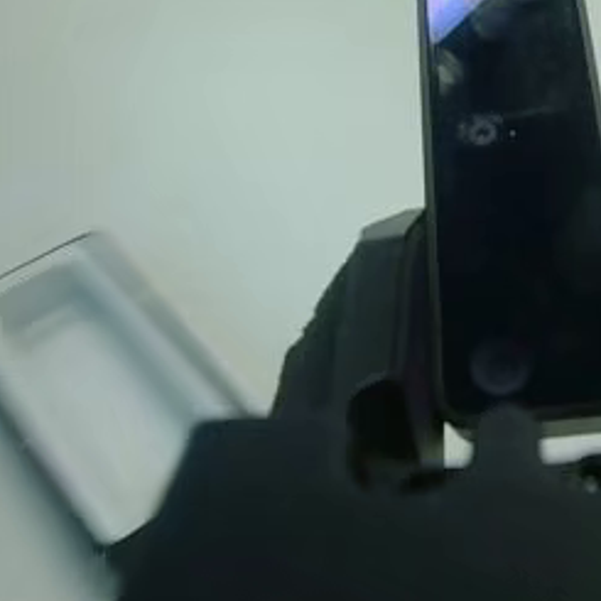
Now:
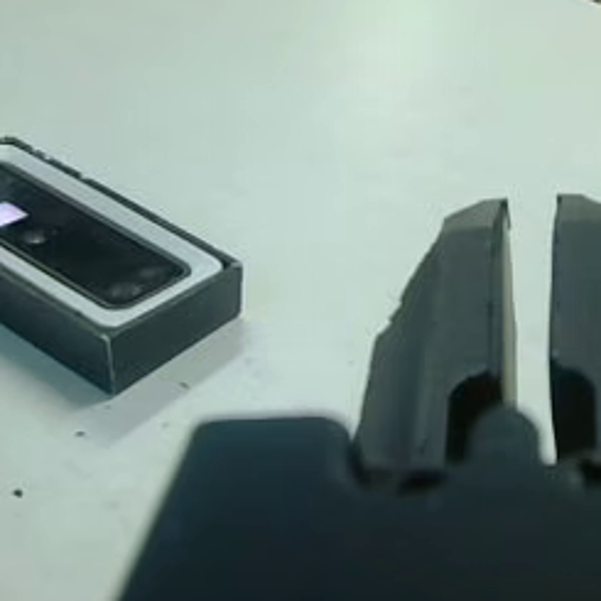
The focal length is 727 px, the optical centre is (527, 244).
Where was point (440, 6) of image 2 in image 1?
out of view
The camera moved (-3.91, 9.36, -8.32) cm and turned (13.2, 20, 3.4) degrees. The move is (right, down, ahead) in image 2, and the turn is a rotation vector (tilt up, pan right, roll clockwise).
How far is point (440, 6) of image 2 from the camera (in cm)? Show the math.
Same point in image 1: out of view, so can't triangulate
Estimated depth ≈ 56.3 cm
